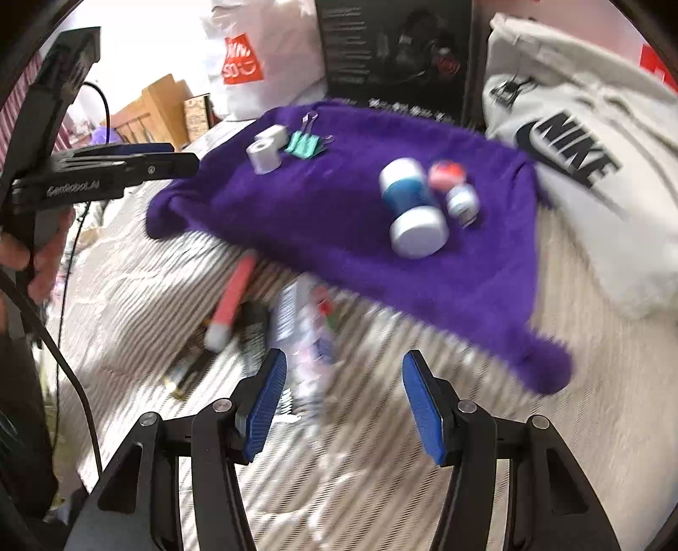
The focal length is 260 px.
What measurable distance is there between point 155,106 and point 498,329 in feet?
3.299

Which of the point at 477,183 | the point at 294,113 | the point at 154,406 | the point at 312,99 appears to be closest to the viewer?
the point at 154,406

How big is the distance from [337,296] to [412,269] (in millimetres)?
55

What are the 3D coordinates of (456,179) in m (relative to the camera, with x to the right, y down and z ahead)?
(0.102, -0.085, 0.204)

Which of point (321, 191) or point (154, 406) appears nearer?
point (154, 406)

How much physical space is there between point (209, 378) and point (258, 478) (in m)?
0.076

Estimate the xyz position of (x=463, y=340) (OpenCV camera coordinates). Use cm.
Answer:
(7.9, 4.1, 14.9)

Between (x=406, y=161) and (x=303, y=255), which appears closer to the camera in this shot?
(x=303, y=255)

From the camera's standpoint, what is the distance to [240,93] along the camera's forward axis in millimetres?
325

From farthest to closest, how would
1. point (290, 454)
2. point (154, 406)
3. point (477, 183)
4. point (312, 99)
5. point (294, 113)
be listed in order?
point (312, 99)
point (294, 113)
point (477, 183)
point (154, 406)
point (290, 454)

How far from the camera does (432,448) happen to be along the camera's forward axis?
6.5cm

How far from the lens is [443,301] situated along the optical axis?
0.128 m

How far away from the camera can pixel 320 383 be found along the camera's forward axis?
0.125 m

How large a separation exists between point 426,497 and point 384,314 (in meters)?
0.120

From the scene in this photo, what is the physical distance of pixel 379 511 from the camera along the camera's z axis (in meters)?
0.100

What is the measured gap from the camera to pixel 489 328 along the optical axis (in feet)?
0.392

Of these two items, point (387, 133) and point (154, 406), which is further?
point (387, 133)

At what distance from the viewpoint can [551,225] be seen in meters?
0.193

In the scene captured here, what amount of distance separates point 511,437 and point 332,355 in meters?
0.098

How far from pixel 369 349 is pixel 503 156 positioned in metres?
0.229

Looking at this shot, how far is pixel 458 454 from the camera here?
2.24 inches

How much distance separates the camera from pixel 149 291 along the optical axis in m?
0.208

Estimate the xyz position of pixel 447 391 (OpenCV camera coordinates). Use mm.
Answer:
(38, 40, 79)
